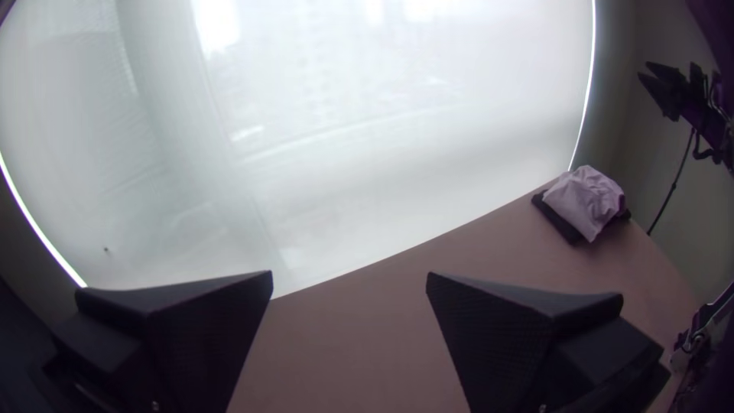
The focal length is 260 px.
**Tell me the distance from the viewpoint to pixel (x=262, y=398).**
13.3 inches

**9 inches — is pixel (x=483, y=276) closer than that to the camera?**
nope

**What's farther from the viewpoint: pixel (x=148, y=258) or pixel (x=445, y=331)?**
pixel (x=148, y=258)

**Which one is closer to the lens, pixel (x=236, y=353) or pixel (x=517, y=62), in this image?**
pixel (x=236, y=353)

**Tell me how far into the scene pixel (x=382, y=79) sits, measured from the camera.**
17.2 inches

**Please estimate how far pixel (x=517, y=62) lies from pixel (x=236, y=353).**
30.2 inches

